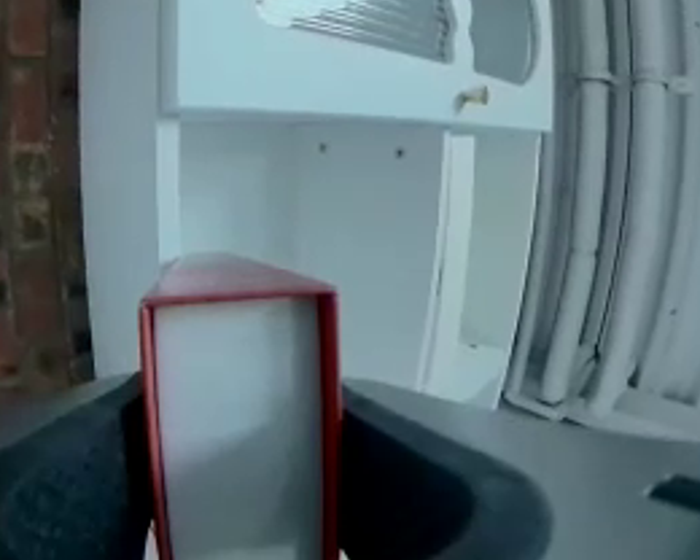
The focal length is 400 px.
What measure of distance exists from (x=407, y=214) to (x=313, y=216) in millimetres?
161

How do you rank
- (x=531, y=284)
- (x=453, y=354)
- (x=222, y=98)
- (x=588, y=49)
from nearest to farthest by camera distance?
(x=222, y=98), (x=453, y=354), (x=588, y=49), (x=531, y=284)

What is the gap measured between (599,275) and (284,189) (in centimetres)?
123.6

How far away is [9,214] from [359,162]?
17.55 inches

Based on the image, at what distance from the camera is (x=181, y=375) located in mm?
78

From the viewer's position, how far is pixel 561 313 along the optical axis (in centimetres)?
128.6

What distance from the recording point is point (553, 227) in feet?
4.325

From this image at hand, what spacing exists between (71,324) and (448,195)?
0.505 meters

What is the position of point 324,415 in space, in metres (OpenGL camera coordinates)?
(-0.005, -0.029, -0.090)

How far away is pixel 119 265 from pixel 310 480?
280 mm

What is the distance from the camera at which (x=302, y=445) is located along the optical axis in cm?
8.7

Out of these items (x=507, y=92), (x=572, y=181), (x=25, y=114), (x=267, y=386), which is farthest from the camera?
(x=572, y=181)

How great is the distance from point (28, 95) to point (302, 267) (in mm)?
456

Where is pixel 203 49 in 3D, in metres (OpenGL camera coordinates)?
(-0.077, 0.126, -0.190)

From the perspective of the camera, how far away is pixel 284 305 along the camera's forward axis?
0.086 meters

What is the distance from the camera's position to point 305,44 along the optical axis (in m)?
0.240

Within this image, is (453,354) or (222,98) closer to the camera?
(222,98)

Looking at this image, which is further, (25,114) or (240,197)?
(240,197)

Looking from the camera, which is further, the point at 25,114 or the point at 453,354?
the point at 453,354

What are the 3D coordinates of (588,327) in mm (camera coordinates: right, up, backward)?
(826, -186, -1437)

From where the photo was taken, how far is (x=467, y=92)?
405 millimetres

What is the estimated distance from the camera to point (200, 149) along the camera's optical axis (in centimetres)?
47.0

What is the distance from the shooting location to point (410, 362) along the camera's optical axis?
1.754ft
